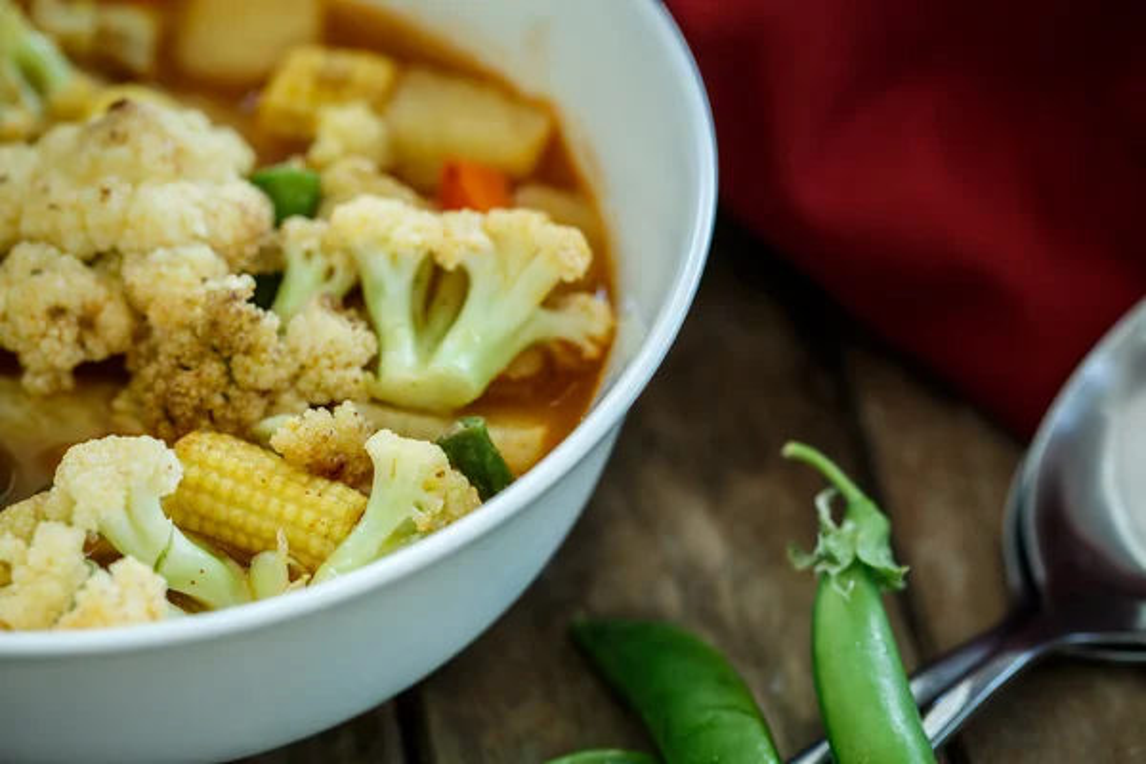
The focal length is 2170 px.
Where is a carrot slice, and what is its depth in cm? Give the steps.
Location: (472, 186)
Edges: (440, 184), (509, 191)
Size in pixels = sqrt((509 - 440)**2 + (191 - 184)**2) = 69 px
Actual size ~ 1.4 cm
Distance = focal length * actual size / size in pixels = 2170 * 1.4 / 69 = 44.0 cm
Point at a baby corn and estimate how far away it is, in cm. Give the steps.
Location: (258, 499)
Edges: (184, 474), (350, 530)
Size in pixels = sqrt((350 - 184)**2 + (530 - 474)**2) = 175 px
Actual size ~ 2.9 cm
Distance = focal length * actual size / size in pixels = 2170 * 2.9 / 175 = 36.0 cm
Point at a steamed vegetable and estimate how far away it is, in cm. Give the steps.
Location: (474, 318)
Edges: (360, 279), (612, 314)
Size in pixels = sqrt((612 - 360)**2 + (314 - 279)**2) = 254 px
Actual size ~ 4.6 cm
Distance = focal length * actual size / size in pixels = 2170 * 4.6 / 254 = 39.3 cm
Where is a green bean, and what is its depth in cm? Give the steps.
Location: (476, 457)
Edges: (455, 424), (499, 491)
Size in pixels = sqrt((499 - 455)**2 + (491 - 424)**2) = 80 px
Actual size ~ 1.4 cm
Distance = focal length * actual size / size in pixels = 2170 * 1.4 / 80 = 38.0 cm
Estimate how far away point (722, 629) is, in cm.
41.5
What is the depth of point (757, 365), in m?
0.47
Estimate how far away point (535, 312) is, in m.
0.40
